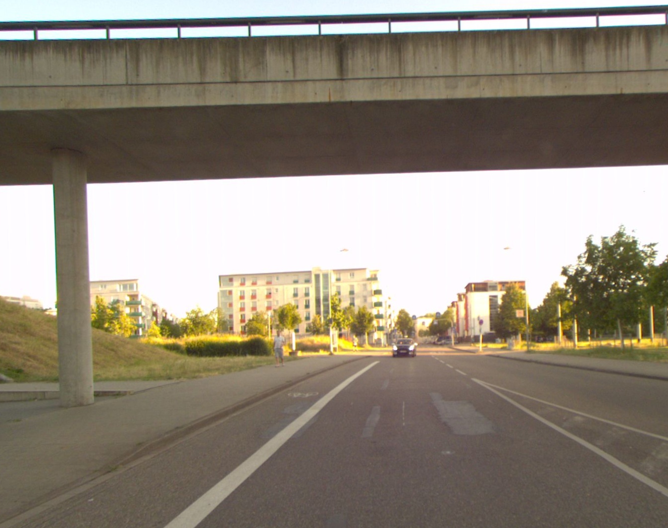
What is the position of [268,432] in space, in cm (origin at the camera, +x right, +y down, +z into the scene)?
(-110, 297, 785)

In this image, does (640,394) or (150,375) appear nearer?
(640,394)

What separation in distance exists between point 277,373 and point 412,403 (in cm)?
947

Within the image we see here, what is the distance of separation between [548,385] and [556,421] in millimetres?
6048

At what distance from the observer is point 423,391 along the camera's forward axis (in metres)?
12.4

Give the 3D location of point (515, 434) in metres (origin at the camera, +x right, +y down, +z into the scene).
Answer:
(2.99, 2.75, 6.69)

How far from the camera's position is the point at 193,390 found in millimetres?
13645

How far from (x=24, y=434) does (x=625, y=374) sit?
1708 cm

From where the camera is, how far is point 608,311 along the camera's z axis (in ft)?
85.9

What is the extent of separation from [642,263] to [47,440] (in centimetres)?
2790

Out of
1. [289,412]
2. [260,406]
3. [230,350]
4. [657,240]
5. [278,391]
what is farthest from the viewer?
[230,350]

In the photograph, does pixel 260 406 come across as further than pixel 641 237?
No

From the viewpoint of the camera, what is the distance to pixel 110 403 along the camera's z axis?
37.5 feet

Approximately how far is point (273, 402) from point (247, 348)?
25119 millimetres

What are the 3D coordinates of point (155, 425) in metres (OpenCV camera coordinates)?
(-3.12, 2.93, 8.38)

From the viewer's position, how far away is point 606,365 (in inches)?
726

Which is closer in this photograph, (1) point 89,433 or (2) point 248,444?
(2) point 248,444

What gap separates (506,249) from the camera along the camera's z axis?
3541 cm

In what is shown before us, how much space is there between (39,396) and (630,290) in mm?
25892

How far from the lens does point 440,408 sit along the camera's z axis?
9287 mm

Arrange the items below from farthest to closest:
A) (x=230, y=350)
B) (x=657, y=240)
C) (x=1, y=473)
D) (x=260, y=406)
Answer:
(x=230, y=350), (x=657, y=240), (x=260, y=406), (x=1, y=473)

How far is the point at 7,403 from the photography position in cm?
1240

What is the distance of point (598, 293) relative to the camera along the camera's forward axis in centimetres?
2516
